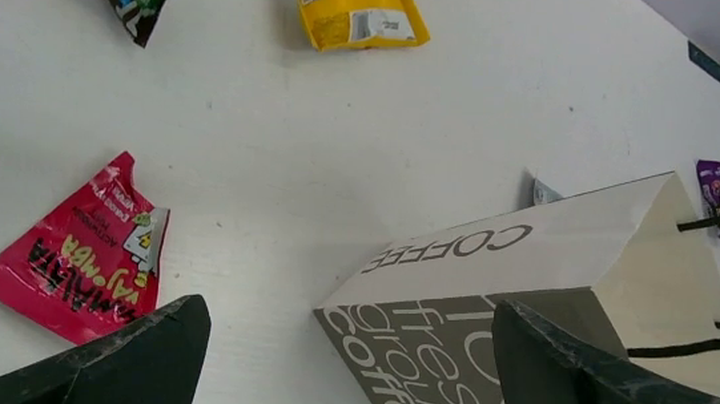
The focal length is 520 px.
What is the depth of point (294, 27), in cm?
40.1
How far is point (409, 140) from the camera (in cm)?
44.9
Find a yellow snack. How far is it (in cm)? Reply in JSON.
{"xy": [366, 13], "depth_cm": 40.4}
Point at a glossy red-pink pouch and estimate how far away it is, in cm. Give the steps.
Position in the image: (79, 273)
Opposite edges: (30, 318), (165, 208)
Size in pixels = sqrt((165 - 30)^2 + (318 - 208)^2) = 174 px
Real size ≈ 9.8 cm
Depth = focal length * real size / size in pixels = 520 * 9.8 / 174 = 29.3 cm
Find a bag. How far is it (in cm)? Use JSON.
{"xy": [603, 262], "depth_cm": 20.9}
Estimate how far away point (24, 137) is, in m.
0.294
